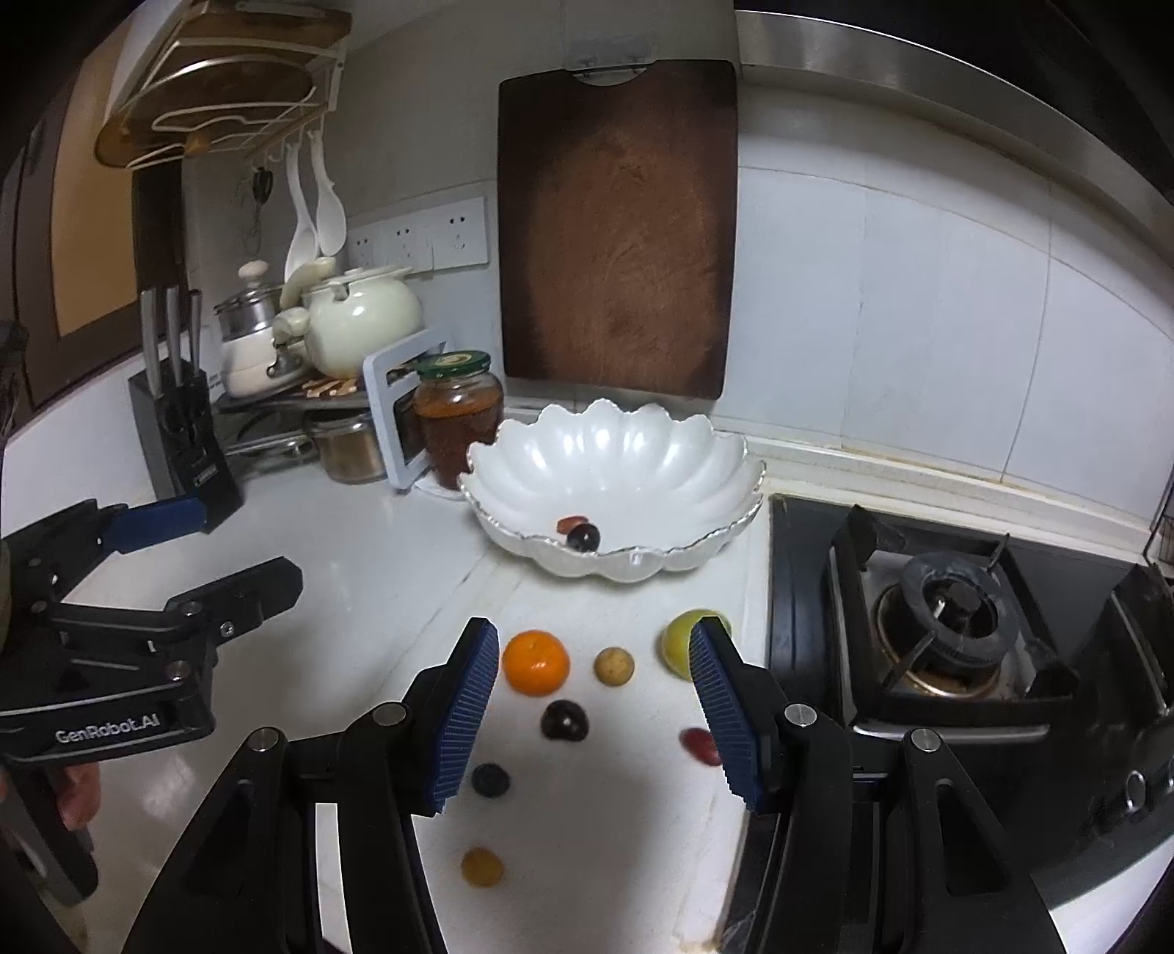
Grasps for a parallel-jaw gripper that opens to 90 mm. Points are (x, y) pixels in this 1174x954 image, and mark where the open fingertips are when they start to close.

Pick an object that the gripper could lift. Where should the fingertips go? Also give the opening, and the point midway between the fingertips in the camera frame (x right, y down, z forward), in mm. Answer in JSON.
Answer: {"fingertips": [[459, 799], [524, 768]], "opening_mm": 45, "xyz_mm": [-59, 165, 226]}

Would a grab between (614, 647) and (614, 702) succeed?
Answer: Yes

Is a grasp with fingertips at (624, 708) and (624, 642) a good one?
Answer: Yes

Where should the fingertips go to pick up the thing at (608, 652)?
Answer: [[591, 661], [637, 687]]

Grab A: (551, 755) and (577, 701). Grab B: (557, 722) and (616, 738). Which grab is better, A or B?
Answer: A

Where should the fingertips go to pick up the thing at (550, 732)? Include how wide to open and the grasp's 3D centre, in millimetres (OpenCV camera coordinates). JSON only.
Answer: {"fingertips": [[514, 725], [617, 728]], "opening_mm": 65, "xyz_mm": [-17, 139, 258]}

